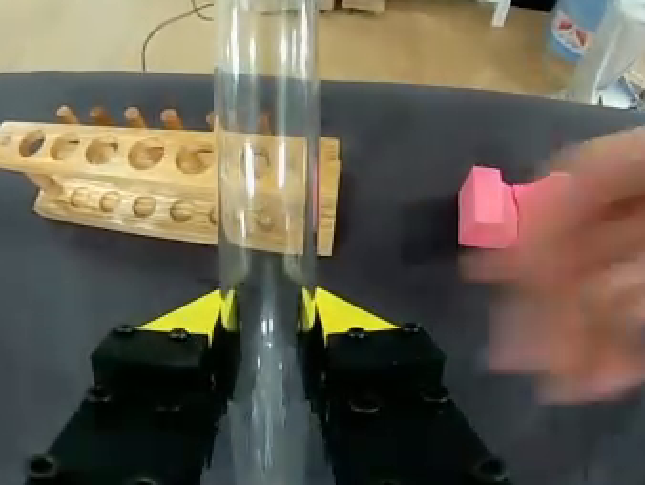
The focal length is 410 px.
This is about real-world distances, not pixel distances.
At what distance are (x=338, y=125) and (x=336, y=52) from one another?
1198 millimetres

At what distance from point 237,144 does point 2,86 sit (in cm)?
44.7

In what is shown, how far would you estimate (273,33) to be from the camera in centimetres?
8.2

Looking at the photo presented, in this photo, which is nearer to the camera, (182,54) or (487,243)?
(487,243)

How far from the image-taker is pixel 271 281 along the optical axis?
9.6 centimetres

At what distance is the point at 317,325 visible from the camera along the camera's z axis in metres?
0.10

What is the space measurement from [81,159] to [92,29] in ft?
6.07

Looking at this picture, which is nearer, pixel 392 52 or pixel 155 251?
pixel 155 251

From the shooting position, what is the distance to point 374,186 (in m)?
0.29

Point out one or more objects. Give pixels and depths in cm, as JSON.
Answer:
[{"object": "test tube", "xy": [268, 84], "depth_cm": 8.6}]

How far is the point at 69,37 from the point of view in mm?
1484

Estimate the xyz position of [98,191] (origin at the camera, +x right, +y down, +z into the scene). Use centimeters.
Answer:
(-16.9, -3.2, 27.1)

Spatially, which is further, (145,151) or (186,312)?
(145,151)

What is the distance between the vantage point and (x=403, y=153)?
0.988ft

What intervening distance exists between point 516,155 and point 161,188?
26.6cm

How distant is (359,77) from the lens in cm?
131.0

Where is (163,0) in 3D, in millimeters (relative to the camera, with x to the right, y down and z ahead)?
(-744, -1106, 1530)

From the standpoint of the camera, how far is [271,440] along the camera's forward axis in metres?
0.10
